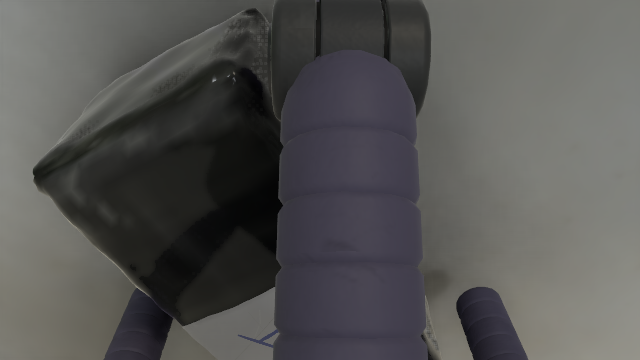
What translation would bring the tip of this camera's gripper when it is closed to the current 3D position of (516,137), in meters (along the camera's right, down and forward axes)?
(0.057, -0.025, 0.005)

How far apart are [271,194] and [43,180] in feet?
0.143

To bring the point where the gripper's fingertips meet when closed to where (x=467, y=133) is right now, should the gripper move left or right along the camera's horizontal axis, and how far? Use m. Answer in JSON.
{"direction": "right", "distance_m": 0.042}

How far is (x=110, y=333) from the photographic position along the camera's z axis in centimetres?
18.1

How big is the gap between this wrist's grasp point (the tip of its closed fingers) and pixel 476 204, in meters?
0.053

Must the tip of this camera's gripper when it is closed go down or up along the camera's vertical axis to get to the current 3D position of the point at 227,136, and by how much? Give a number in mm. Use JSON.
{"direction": "up", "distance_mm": 20}

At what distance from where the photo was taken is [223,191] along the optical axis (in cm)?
8.9

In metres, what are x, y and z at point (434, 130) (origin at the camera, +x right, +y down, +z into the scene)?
(0.033, -0.014, 0.133)

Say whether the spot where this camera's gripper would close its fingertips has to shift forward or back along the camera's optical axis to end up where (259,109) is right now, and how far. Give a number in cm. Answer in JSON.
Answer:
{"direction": "back", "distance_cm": 4.8}

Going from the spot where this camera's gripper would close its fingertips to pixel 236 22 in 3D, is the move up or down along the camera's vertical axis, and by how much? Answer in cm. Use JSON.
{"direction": "up", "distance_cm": 4.7}

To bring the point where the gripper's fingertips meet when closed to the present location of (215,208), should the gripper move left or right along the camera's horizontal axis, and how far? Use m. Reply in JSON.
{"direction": "left", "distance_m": 0.021}

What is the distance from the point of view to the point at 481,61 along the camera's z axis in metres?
0.122

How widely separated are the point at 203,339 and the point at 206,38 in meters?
0.070

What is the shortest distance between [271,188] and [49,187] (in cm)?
4.2

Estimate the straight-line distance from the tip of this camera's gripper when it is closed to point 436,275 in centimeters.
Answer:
5.8

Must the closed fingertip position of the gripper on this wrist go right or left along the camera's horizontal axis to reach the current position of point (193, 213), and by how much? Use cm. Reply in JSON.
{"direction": "left", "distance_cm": 2.5}

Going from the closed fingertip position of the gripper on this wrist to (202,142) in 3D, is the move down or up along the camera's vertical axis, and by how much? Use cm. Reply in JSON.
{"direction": "up", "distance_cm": 1.9}

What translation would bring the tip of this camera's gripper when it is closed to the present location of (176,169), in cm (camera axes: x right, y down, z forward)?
(-2.7, -1.4, -4.4)

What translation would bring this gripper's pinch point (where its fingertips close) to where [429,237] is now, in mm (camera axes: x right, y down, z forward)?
(36, 7, 25)

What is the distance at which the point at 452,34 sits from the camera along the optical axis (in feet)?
0.388
